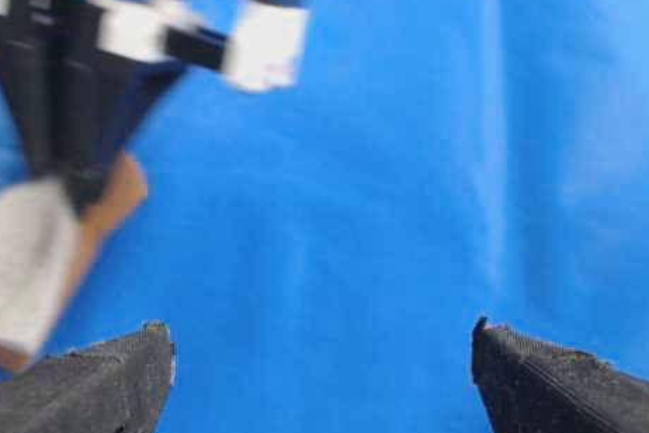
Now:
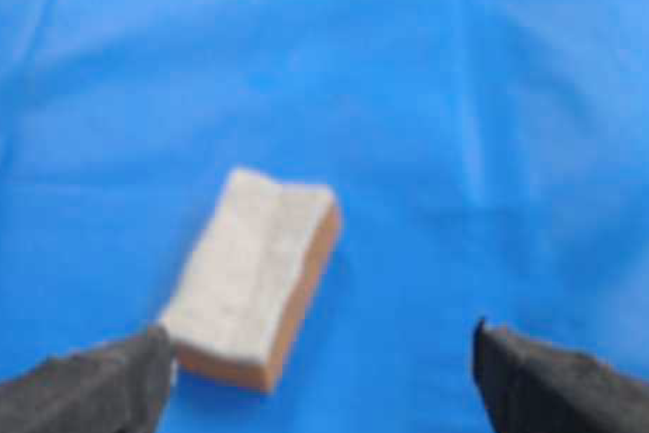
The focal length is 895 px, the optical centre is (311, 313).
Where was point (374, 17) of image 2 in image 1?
out of view
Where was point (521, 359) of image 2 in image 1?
on the gripper
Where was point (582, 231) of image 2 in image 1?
[624, 258]
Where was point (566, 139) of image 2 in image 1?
[614, 134]
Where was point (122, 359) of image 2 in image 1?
on the gripper
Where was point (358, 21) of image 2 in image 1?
out of view
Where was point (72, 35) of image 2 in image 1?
out of view
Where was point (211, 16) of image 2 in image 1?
out of view
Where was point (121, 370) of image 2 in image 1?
on the gripper
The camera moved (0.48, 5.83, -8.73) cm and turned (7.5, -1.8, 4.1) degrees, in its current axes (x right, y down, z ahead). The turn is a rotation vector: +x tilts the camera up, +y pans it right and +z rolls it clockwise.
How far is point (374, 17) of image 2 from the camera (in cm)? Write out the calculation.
In image 1: out of view, so can't triangulate
Depth by eye ≈ 56.5 cm
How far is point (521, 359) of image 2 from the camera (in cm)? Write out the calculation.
In image 1: it moves with the camera, so can't triangulate
Depth by eye ≈ 13.7 cm
